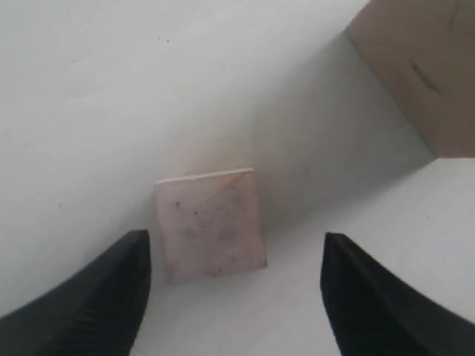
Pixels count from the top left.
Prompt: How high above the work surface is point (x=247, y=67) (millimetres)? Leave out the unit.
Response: 0

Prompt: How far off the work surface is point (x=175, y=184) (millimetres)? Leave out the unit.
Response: 39

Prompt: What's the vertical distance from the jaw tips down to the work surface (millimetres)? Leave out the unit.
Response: 61

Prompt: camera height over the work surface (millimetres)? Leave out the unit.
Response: 181

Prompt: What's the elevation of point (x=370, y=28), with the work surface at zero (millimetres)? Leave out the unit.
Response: 23

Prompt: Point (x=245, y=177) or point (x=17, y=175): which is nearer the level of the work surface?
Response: point (x=17, y=175)

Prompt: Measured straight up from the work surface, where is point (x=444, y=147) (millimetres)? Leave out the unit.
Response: 15

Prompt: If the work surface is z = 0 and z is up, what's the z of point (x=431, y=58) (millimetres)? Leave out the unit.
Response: 46

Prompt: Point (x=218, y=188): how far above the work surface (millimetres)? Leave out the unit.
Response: 39

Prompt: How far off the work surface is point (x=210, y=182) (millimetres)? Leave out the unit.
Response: 39

